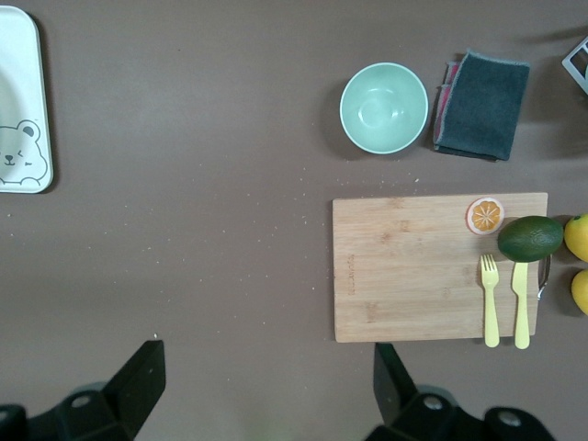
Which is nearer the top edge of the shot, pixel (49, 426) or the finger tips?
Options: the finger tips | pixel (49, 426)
the finger tips
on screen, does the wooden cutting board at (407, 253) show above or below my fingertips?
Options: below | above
above
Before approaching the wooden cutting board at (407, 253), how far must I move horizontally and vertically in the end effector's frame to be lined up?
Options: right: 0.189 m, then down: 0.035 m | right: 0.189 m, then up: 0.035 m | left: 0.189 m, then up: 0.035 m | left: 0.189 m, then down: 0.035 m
right: 0.189 m, then down: 0.035 m
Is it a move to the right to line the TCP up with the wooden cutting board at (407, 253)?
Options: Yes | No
Yes
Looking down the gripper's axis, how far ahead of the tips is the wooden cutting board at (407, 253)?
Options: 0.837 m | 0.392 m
0.392 m
